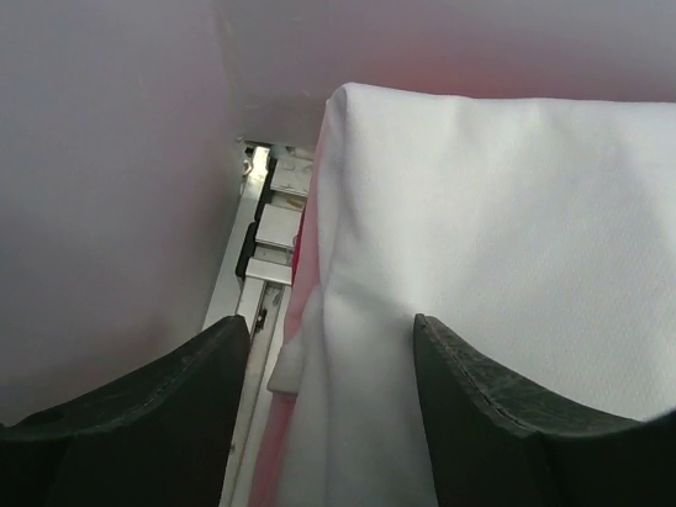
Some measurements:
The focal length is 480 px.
Operator: Between the metal rail at (252, 262) and the spot at pixel (376, 90), what's the distance? Round it. Spell it out.
Robot: Ten centimetres
Operator: Report the point-to-point distance between the spot at pixel (349, 3) and the spot at pixel (173, 480). Round it. Spell it out.
Robot: Fifteen centimetres
Operator: In terms of depth, which comes first from the camera: the metal rail at (252, 262) or the spot at pixel (327, 375)?
Robot: The spot at pixel (327, 375)
Operator: Checking: how far is the spot at pixel (173, 480) from my camera right now? Round it. Spell it out.
Robot: Nine centimetres
Operator: What is the Euclidean distance between the spot at pixel (327, 375) and the spot at pixel (320, 215)? Round it. Spell it out.
Robot: Five centimetres
Operator: The spot at pixel (320, 215) closer than 30 centimetres to the lens?
Robot: Yes
Operator: What depth does the camera see the spot at pixel (349, 3) at? Round it. Spell it out.
Robot: Sixteen centimetres
